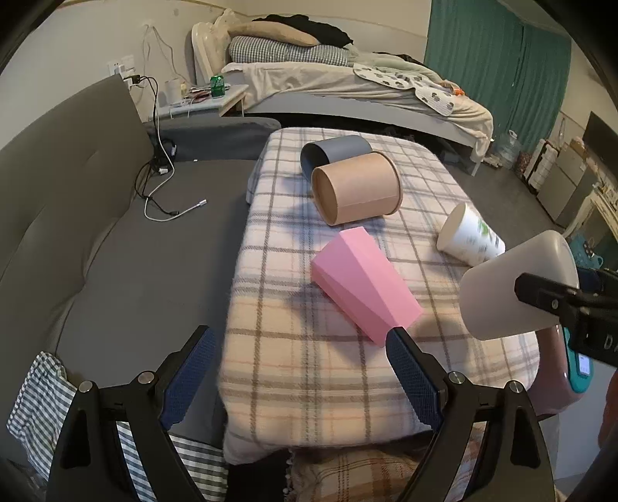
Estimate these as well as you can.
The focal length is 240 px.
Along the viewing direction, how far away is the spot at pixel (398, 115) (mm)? Looks like 1239 millimetres.
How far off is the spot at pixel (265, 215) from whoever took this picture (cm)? About 30.5 centimetres.
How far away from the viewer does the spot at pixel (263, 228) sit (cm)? I'd say 29.0 centimetres.
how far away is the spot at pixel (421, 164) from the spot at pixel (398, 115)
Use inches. It's about 46.4 inches.
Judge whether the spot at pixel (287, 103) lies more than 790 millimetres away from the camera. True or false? true
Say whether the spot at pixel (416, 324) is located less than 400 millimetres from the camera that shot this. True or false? true
